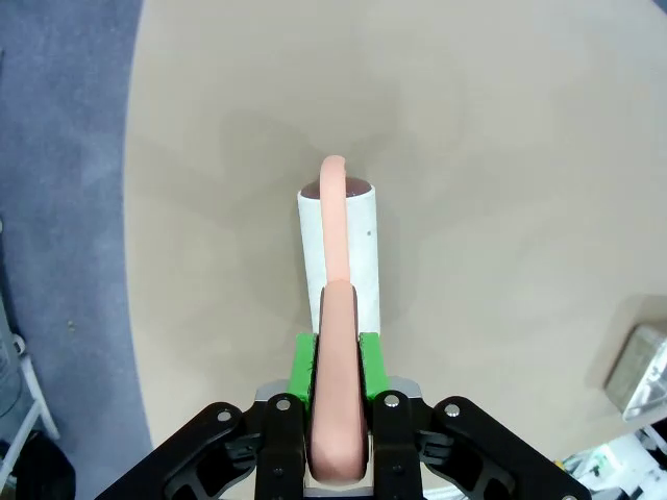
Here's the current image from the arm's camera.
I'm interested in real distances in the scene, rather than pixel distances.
| point-to-point distance the point at <591, 177>–the point at <423, 46> | 189 millimetres |
| the point at <72, 314> distance from lens | 1072 millimetres |
| the point at <562, 145> camera depth | 258 millimetres |
